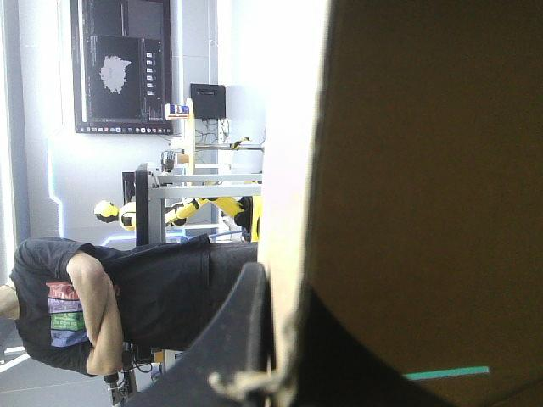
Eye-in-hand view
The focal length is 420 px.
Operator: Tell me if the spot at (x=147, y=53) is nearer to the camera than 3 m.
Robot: Nope.
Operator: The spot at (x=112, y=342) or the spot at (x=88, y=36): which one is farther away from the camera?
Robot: The spot at (x=88, y=36).
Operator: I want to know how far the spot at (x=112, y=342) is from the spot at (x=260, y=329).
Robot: Roughly 1.27 m.
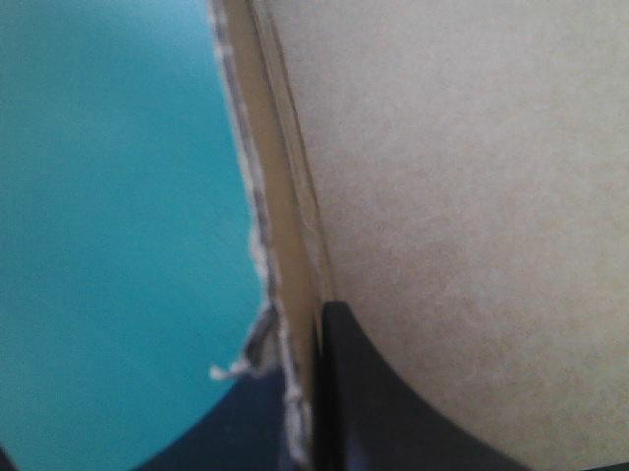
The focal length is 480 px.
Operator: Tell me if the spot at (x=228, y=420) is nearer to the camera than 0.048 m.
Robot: Nope.
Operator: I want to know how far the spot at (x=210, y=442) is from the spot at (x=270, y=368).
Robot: Roughly 0.02 m.
